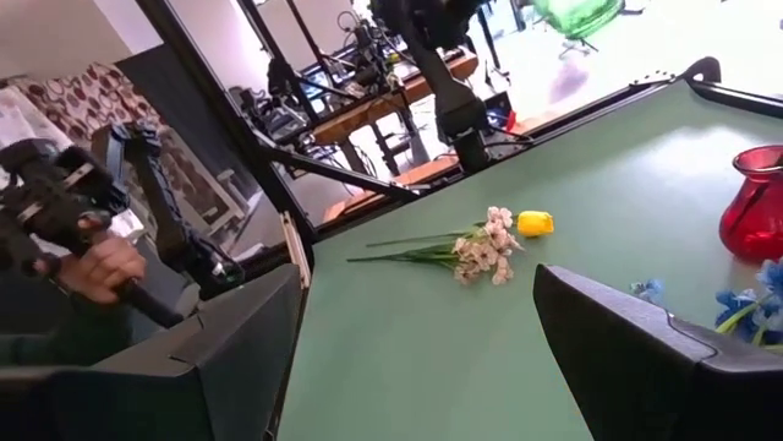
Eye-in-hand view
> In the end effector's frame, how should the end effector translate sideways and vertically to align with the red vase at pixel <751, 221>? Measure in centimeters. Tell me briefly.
Go 31.9 centimeters right and 7.4 centimeters down.
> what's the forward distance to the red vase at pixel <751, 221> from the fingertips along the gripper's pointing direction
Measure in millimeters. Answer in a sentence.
The along-axis distance from the fingertips to the red vase at pixel <751, 221> works out to 241 millimeters.
